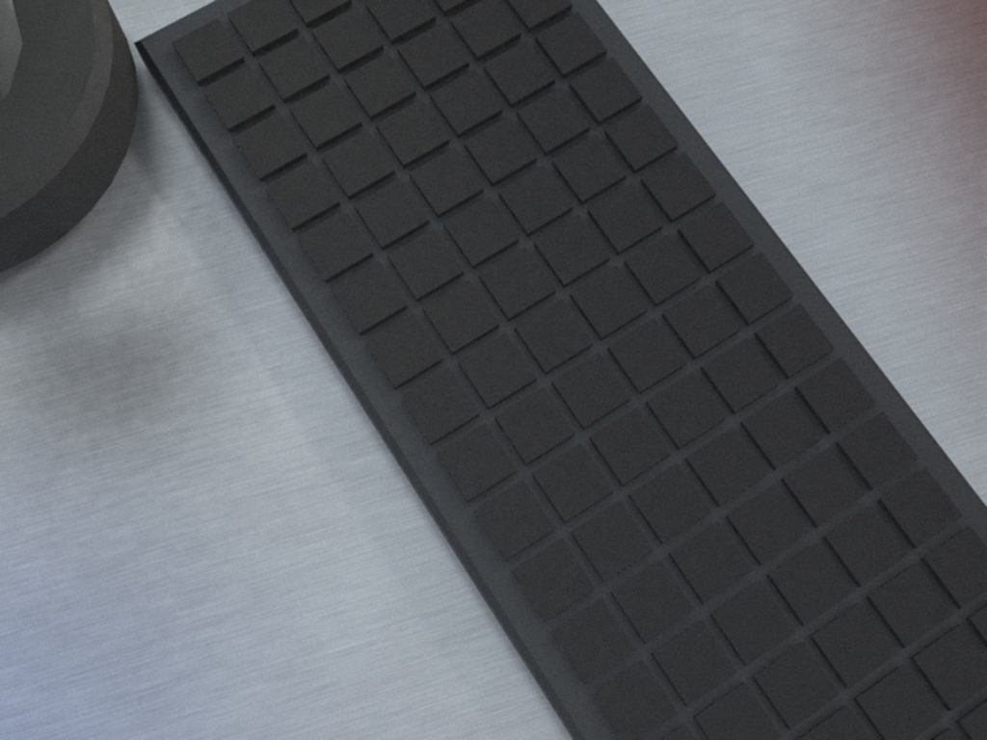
(1) What depth does the camera see the keyboard near (597, 368) at? Round it.
Solution: Around 13 inches
(2) Guess how far point (611, 54) is from the lens. Round it.
Solution: Around 14 inches
(3) how far is point (407, 323) from point (794, 138) in real life
Round it.
Solution: Around 5 inches
(4) Report the point-to-point distance between point (891, 495) and the keyboard near (597, 368). Round it.
Solution: Around 3 inches
(5) Looking at this photo, what's the depth of point (407, 323)? Round it.
Solution: Around 13 inches
(6) camera to point (891, 495) distance pls
Round it.
Solution: Around 13 inches
(7) Between point (28, 621) and point (611, 54), what's the distance? Round it.
Solution: Around 9 inches
